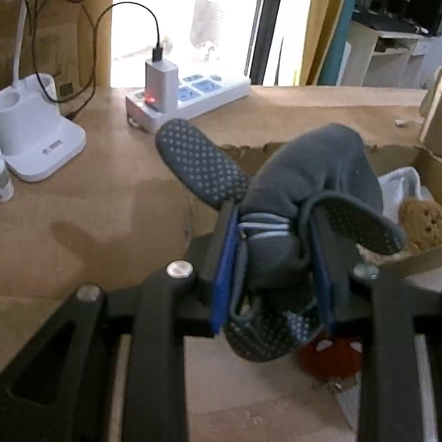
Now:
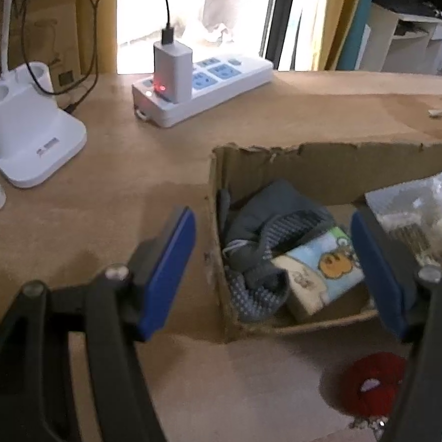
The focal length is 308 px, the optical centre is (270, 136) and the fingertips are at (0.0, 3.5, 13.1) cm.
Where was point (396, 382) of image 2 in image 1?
[347, 345]
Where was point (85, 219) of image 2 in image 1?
[84, 206]
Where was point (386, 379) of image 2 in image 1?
[337, 341]
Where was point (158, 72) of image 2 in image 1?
[149, 86]
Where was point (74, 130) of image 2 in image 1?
[75, 134]
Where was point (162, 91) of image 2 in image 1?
[152, 102]
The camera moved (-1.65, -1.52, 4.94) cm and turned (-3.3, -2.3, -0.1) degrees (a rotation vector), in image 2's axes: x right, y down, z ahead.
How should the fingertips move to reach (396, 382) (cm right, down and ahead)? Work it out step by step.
Same point in image 1: (347, 345)
Lens distortion: too large to triangulate
Depth ≈ 12.8 cm
Right of the camera ≈ 7.6 cm
Down from the camera ≈ 14.8 cm
Offset = (right, down, depth) - fingertips = (7.6, 14.8, 12.8) - (0.0, 3.5, 13.1) = (7.6, 11.3, -0.3) cm
Is that point where the fingertips would close? no
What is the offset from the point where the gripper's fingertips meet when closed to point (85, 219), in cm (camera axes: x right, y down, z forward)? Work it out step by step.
Same point in image 1: (84, 206)
Lens distortion: large, but it has little effect on this depth
With the camera's turn undone = (84, 206) rotated by (3.3, 2.3, 0.1) degrees = (102, 186)
Shift in y = 186 - 219 = -33 px
Pixels from centre = 186 - 136 = 50 px
Depth = (focal length * move down - pixels from centre * move ahead) / shift = (308 * (-1.52) - 50 * 4.94) / (-33) = (-468.16 - 247) / (-33) = -715.16 / (-33) = 21.7 cm
Right of the camera ≈ -15.5 cm
Down from the camera ≈ 6.9 cm
Offset = (right, down, depth) - fingertips = (-15.5, 6.9, 21.7) - (0.0, 3.5, 13.1) = (-15.5, 3.4, 8.6) cm
Is that point where the fingertips would close? no
